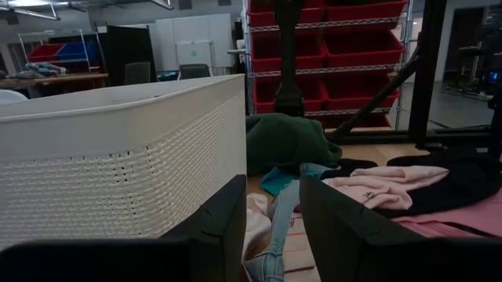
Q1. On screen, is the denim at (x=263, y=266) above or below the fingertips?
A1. Below.

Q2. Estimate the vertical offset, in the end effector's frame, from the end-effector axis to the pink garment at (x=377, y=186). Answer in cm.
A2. Down: 6.2 centimeters.

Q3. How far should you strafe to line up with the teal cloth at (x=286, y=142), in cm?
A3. Right: 5.8 centimeters.

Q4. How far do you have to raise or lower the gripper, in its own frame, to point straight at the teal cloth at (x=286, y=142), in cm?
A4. Down: 12.3 centimeters.

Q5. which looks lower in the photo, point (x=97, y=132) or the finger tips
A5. The finger tips.

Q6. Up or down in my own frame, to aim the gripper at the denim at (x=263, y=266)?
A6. Down.

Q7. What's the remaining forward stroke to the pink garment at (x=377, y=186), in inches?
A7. Approx. 4.3 inches.

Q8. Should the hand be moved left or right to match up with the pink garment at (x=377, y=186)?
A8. Right.

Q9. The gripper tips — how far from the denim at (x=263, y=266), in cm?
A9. Approx. 17.4 centimeters.

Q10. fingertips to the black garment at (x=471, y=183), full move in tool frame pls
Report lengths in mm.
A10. Right: 187 millimeters, down: 56 millimeters, forward: 105 millimeters.

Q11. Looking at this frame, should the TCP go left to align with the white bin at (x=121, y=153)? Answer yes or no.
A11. Yes.

